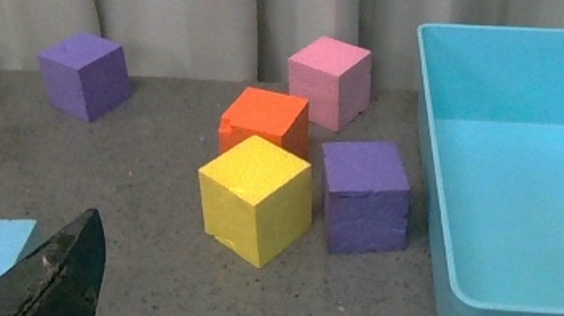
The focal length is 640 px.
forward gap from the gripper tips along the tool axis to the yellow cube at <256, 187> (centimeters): 27.5
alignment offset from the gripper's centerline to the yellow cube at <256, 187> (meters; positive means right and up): [-0.040, -0.217]
